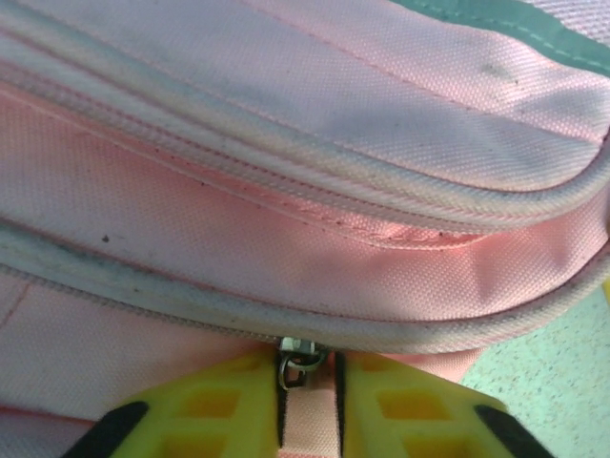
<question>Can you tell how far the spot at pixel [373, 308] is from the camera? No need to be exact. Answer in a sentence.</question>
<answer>The range from the camera to the spot at pixel [373, 308] is 12 cm.</answer>
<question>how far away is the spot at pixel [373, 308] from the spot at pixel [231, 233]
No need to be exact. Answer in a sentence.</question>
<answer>distance from the spot at pixel [231, 233] to the spot at pixel [373, 308] is roughly 5 cm</answer>
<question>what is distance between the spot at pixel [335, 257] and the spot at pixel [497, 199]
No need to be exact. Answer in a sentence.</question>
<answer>The direct distance between the spot at pixel [335, 257] and the spot at pixel [497, 199] works out to 5 cm.</answer>
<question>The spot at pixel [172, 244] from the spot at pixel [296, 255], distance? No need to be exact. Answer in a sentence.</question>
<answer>The distance from the spot at pixel [172, 244] to the spot at pixel [296, 255] is 4 cm.</answer>
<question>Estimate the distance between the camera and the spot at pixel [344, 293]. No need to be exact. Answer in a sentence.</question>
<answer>From the viewpoint of this photo, the spot at pixel [344, 293] is 12 cm away.</answer>
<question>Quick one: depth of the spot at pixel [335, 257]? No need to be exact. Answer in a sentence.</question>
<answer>The image puts the spot at pixel [335, 257] at a depth of 12 cm.</answer>
